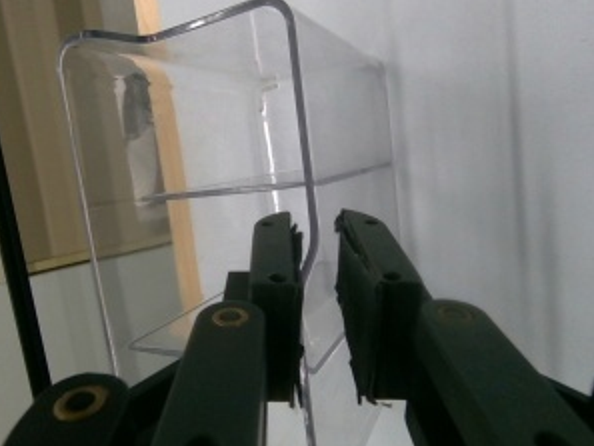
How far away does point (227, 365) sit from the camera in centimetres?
5.9

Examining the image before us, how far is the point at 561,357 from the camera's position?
0.473 ft

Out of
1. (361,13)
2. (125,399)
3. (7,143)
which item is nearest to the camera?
(125,399)

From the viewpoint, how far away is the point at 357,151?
14.3 centimetres

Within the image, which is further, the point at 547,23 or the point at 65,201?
the point at 65,201

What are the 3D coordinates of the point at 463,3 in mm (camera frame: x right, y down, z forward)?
(54, -72, 145)

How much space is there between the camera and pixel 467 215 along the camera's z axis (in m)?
0.159

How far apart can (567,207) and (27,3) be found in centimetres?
147.8

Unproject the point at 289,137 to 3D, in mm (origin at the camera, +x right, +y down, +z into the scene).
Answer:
(-5, -45, 229)

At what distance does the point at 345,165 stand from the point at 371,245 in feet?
0.137

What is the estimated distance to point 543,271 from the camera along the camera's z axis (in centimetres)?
14.3

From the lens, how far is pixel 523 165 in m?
0.141

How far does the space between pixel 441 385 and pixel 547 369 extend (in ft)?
0.352

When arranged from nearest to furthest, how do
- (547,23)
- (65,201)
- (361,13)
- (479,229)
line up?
(547,23), (479,229), (361,13), (65,201)

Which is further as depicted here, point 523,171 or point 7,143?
point 7,143

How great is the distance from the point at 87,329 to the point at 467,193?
1.302m

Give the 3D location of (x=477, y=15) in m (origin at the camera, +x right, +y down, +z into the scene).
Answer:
(0.058, -0.067, 0.143)

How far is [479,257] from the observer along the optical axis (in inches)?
6.26

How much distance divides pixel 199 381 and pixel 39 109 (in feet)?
4.581

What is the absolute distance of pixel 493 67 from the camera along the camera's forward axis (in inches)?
5.61

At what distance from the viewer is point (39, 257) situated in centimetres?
117.5

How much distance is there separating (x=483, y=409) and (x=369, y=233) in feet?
0.176

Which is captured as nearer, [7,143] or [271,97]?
[271,97]
